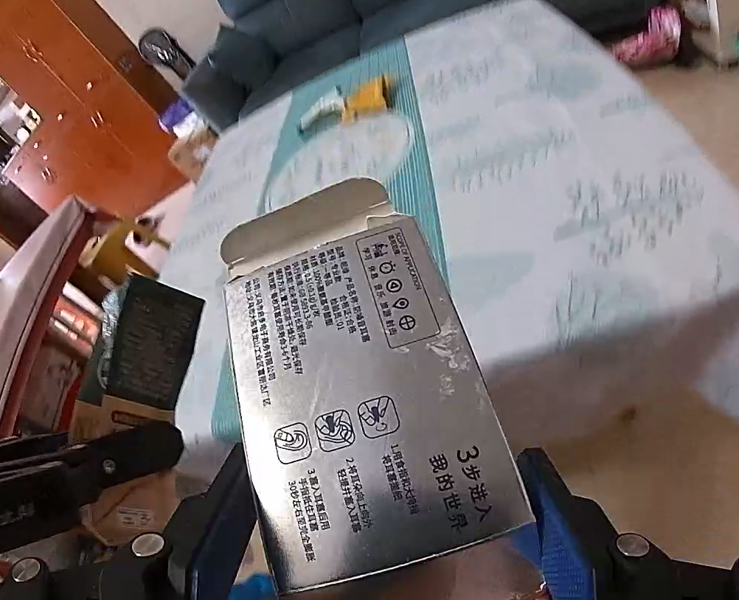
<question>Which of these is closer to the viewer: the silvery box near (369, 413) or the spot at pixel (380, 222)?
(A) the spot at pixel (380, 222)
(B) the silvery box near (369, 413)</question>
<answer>(B)</answer>
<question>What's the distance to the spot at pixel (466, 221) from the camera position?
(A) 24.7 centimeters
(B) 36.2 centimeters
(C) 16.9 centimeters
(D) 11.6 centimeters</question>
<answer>(B)</answer>
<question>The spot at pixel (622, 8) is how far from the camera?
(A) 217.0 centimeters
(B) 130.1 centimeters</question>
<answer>(B)</answer>
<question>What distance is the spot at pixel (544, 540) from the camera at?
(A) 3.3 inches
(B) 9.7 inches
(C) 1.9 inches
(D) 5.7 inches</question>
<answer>(A)</answer>
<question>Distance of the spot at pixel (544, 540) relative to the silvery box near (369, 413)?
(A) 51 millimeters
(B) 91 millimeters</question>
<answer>(A)</answer>
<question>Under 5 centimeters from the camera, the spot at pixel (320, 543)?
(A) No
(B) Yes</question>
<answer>(A)</answer>
